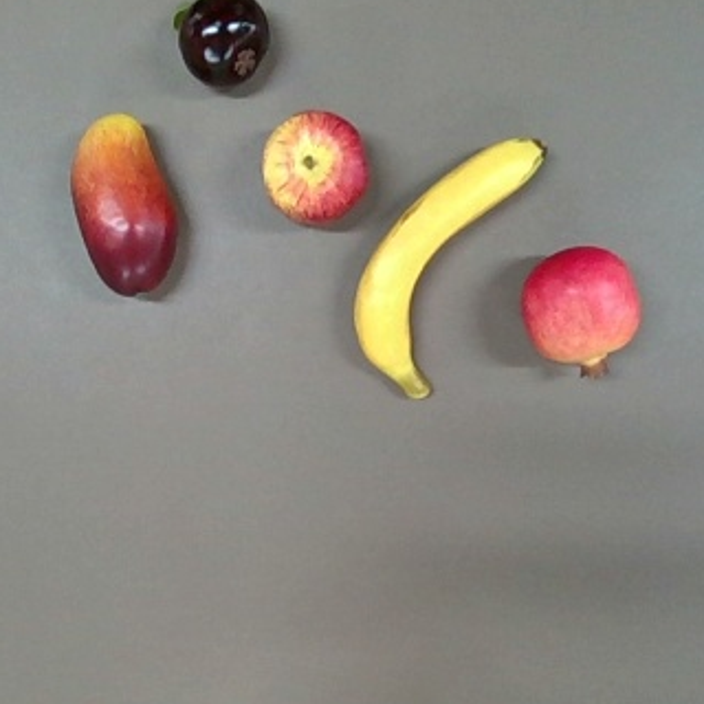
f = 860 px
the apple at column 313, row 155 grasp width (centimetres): 6.9
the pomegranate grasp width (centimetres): 7.8
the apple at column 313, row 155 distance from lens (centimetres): 55.0
